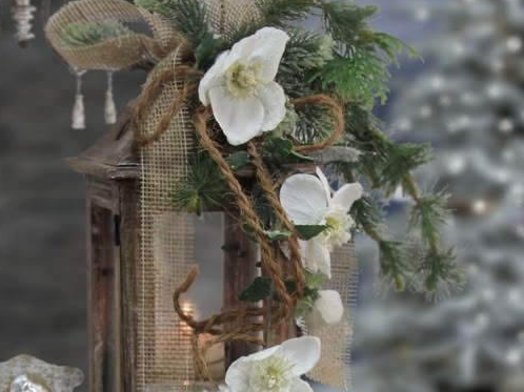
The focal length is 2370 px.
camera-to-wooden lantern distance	7.7 ft
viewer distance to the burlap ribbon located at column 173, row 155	7.4 ft
